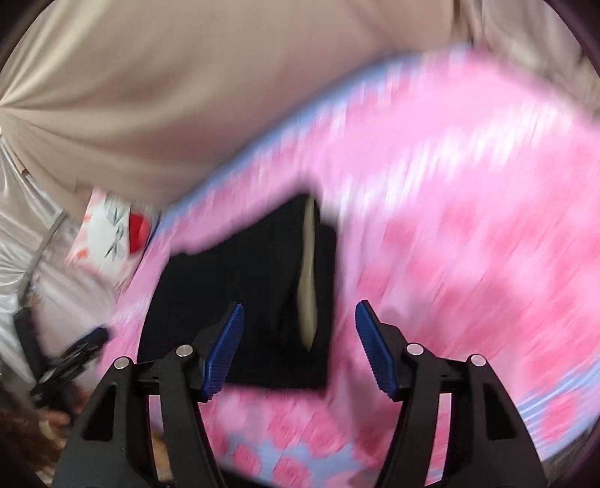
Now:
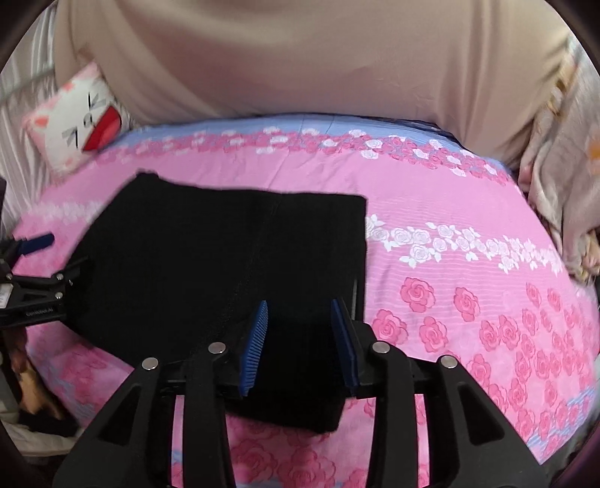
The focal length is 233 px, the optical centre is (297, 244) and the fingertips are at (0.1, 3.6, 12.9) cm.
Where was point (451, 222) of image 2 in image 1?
[424, 146]
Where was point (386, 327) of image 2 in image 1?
[371, 284]
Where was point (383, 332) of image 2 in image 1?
[370, 290]
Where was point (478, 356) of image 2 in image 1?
[489, 272]
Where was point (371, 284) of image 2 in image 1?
[352, 251]
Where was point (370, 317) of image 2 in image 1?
[353, 282]
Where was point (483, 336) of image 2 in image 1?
[491, 247]
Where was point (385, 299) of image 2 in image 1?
[367, 258]
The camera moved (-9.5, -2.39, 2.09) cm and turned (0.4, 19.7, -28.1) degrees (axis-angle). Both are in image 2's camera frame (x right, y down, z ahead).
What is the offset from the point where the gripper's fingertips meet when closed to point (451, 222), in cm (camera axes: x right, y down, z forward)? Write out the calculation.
Match in image 1: (424, 146)
Lens distortion: noticeable, but triangulation still works here
Without the rotation = (424, 146) rotated by (-0.4, -19.7, 28.1) degrees = (361, 205)
Shift in x = 361 - 451 = -90 px
Pixels from centre = 361 - 297 = 64 px
Depth = (focal length * move right - pixels from centre * move ahead) / shift = (233 * (-9.5) - 64 * 2.09) / (-90) = (-2213.5 - 133.76) / (-90) = -2347.26 / (-90) = 26.1 cm
Right of the camera ≈ 20.6 cm
Down from the camera ≈ -3.0 cm
From the fingertips = (right, down, depth) - fingertips = (20.6, -3.0, 26.1) - (0.1, 3.6, 12.9) = (20.5, -6.6, 13.2) cm
Between the fingers? no
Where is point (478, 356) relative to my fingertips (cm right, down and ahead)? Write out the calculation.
Match in image 1: (489, 272)
Lens distortion: too large to triangulate
Estimated depth ≈ 14.0 cm
Right of the camera ≈ 15.9 cm
Down from the camera ≈ 9.8 cm
From the fingertips = (right, down, depth) - fingertips = (15.9, 9.8, 14.0) - (0.1, 3.6, 12.9) = (15.8, 6.2, 1.1) cm
Between the fingers? no
